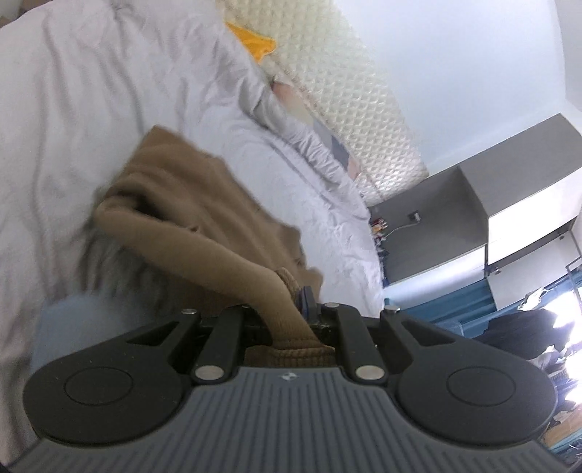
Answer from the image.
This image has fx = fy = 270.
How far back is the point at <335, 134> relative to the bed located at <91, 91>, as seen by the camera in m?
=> 1.03
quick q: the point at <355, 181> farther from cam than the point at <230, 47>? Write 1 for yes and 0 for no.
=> 1
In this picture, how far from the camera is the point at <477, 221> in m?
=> 1.66
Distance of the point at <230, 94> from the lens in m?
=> 0.83
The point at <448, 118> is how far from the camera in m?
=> 1.43
